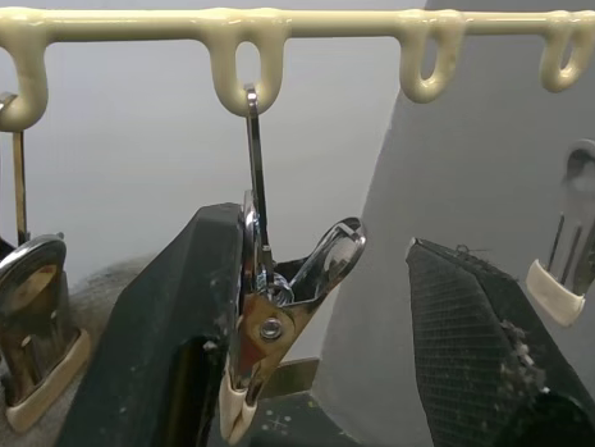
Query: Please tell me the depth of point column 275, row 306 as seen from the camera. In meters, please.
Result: About 0.116 meters.
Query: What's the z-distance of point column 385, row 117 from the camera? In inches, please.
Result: About 34.7 inches.
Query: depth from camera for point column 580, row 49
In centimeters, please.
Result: About 13.6 centimeters.
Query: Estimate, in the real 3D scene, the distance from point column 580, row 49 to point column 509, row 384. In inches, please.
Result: About 4.3 inches.
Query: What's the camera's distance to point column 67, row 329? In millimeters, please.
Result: About 108 millimeters.
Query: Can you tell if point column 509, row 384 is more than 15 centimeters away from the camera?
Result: No.
